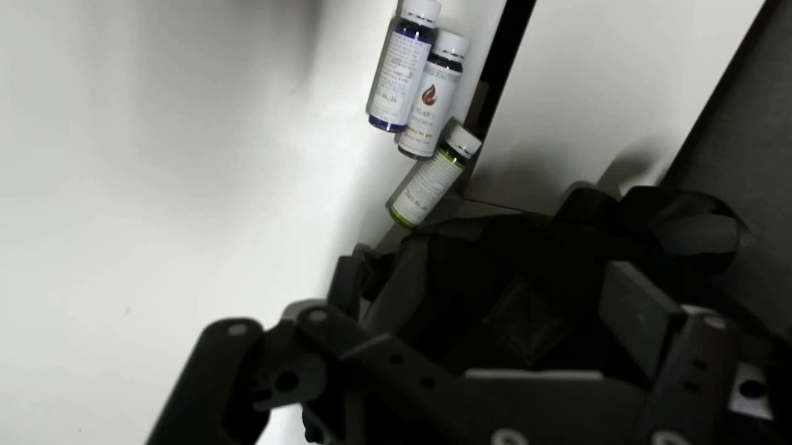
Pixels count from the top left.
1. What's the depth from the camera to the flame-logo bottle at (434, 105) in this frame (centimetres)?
27.8 centimetres.
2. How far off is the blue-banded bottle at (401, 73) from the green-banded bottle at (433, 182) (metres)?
0.074 metres.
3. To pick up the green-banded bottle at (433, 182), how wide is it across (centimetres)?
2.4 centimetres.
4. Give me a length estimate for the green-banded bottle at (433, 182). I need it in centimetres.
7.7 centimetres.
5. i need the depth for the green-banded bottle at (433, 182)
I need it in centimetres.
30.4 centimetres.
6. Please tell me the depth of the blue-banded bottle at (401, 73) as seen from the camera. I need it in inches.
10.5 inches.
